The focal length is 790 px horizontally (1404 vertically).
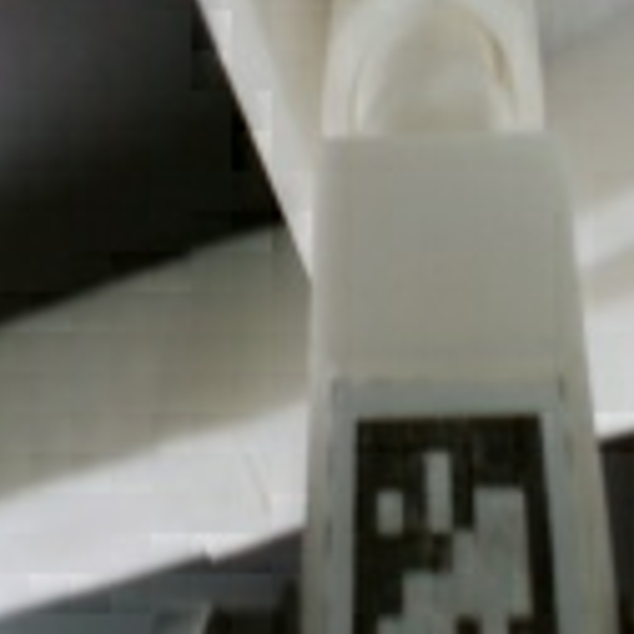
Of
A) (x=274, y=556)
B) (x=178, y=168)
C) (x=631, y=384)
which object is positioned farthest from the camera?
(x=274, y=556)

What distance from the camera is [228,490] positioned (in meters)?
0.161

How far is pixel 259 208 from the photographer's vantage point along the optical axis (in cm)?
17.0

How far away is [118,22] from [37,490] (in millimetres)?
56

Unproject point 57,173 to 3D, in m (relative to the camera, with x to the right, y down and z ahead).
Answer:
(-0.053, -0.017, 0.170)

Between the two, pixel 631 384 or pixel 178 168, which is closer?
pixel 631 384

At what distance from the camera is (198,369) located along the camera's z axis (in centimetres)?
16.3

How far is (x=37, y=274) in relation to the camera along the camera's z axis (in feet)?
0.600

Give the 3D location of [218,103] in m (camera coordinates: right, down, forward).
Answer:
(-0.019, -0.024, 0.159)

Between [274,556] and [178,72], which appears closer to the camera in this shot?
[178,72]

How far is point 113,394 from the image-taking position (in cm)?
17.0

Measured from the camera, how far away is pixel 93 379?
174mm

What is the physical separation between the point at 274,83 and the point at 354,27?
1.5 centimetres

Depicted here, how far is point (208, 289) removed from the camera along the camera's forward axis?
0.563 feet

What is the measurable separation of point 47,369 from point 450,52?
0.108m

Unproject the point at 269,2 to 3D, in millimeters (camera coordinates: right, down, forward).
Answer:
(-7, -27, 122)

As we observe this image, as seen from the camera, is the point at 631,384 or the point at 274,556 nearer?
the point at 631,384

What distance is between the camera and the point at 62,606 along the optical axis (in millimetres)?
239

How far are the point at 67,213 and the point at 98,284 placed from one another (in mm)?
12

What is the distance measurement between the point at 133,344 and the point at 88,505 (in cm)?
2.0

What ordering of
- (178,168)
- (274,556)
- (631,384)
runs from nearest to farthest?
(631,384) < (178,168) < (274,556)

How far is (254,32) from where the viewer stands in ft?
0.387
